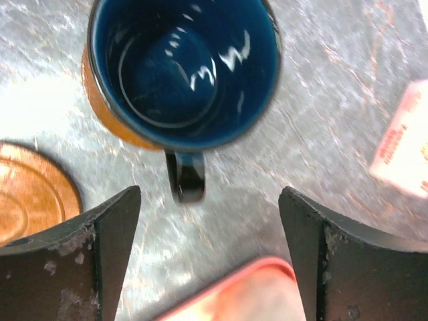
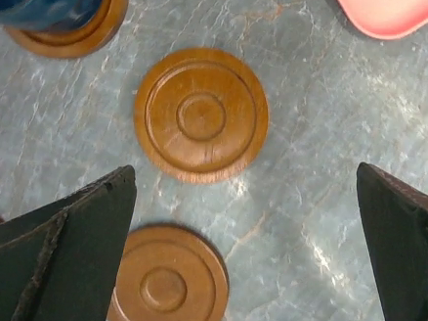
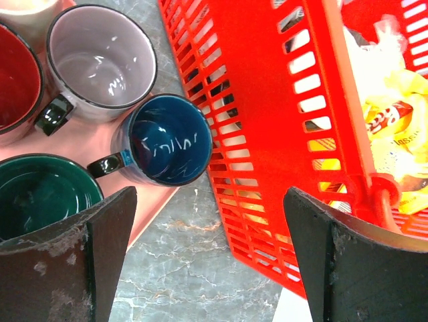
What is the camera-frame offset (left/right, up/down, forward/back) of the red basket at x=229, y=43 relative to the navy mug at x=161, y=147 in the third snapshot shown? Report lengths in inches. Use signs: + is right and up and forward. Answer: 3.1, 3.7, -3.1
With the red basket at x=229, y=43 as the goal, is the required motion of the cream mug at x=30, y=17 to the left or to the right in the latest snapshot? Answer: right
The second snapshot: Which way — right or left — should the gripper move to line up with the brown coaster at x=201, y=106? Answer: left
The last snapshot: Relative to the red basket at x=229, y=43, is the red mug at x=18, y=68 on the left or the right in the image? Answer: left
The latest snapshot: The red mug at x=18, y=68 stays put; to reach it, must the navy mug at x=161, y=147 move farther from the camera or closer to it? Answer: closer
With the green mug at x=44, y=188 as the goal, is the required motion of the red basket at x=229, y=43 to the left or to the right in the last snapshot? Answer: left
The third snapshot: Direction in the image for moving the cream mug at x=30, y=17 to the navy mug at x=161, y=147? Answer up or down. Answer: down
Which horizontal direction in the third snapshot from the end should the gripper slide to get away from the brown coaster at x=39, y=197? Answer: right
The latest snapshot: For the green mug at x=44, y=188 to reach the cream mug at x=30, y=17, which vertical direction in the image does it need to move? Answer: up
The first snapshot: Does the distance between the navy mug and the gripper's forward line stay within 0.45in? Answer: no
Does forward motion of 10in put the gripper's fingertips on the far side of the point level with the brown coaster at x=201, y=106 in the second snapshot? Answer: yes
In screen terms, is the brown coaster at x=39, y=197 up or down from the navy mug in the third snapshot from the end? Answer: down
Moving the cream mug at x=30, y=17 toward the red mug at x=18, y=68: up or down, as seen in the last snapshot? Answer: down
